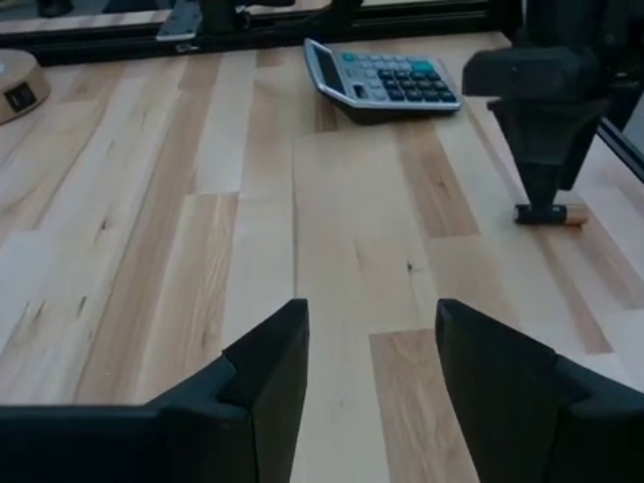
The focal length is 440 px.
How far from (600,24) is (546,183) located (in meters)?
0.094

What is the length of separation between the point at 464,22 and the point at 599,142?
0.293m

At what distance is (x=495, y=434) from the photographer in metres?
0.073

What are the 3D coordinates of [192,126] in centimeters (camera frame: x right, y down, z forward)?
(-12.8, -11.3, 43.4)

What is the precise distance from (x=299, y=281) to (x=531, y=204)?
16.7cm

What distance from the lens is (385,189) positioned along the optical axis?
0.346 meters

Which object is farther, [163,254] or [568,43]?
[163,254]

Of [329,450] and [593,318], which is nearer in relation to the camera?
[329,450]

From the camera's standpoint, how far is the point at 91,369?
0.812ft

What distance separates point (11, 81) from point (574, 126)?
52.8 centimetres

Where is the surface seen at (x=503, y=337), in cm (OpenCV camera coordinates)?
(3.5, 1.9, 8.3)

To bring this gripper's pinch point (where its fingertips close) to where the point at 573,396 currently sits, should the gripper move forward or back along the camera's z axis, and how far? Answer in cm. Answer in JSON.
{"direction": "back", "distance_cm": 4.9}

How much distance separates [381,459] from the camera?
0.667 feet

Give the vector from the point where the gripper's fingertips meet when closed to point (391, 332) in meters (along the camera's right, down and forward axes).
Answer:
(0.028, 0.033, 0.144)

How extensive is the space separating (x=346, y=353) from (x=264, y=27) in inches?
18.70

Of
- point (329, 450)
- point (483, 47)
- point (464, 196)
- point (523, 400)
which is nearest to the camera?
point (523, 400)

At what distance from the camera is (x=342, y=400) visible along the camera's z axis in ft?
0.739

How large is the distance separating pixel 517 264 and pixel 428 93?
0.207 metres

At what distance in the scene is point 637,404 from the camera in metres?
0.059

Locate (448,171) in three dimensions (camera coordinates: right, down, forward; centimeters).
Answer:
(10.5, -5.8, 35.8)

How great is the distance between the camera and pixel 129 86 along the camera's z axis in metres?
0.509

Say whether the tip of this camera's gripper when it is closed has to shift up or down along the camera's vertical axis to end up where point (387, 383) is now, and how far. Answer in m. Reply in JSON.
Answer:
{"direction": "down", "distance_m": 0.055}

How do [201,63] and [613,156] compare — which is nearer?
[613,156]

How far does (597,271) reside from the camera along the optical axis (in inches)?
10.77

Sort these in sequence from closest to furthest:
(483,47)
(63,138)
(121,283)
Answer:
(121,283) → (63,138) → (483,47)

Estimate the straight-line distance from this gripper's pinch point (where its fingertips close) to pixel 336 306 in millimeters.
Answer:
160

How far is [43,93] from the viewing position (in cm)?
49.3
